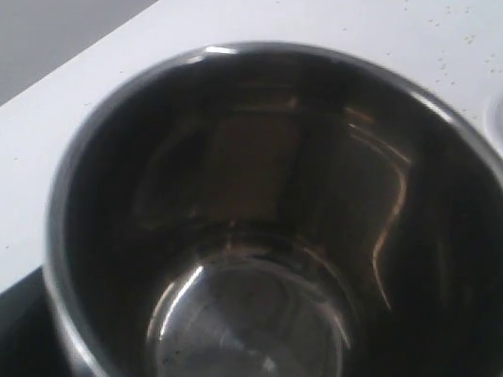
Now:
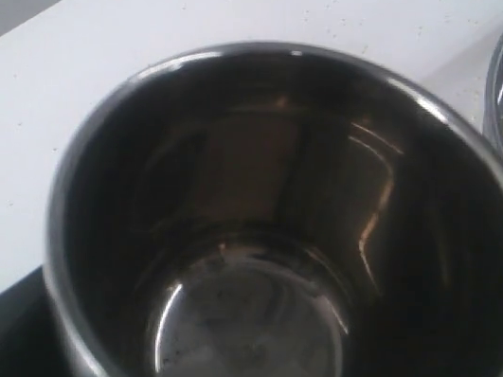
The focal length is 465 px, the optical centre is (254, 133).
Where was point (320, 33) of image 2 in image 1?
[420, 24]
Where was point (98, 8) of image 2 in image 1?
[192, 6]
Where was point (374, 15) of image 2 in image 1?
[481, 2]
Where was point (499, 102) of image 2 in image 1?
out of view
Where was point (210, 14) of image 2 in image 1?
[302, 8]
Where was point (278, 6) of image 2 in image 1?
out of view
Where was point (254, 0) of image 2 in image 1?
out of view
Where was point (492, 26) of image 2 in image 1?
out of view
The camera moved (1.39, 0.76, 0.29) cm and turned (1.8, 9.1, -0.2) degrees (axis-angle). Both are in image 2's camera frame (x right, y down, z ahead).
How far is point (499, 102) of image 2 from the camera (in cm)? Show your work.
In image 1: out of view, so can't triangulate
Estimated depth ~ 24.8 cm
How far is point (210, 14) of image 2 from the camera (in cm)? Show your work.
In image 1: (302, 8)
Lens distortion: small
With the camera's turn undone = (302, 8) rotated by (-1.8, -9.1, 0.2) degrees = (228, 24)
Shift in x = 228 - 210 = 18 px
Pixels from centre = 228 - 254 = -26 px
Depth = (focal length * move right - pixels from centre * move ahead) / shift = (465 * 1.39 - (-26) * 0.29) / 18 = (646.35 - (-7.54)) / 18 = 653.89 / 18 = 36.3 cm
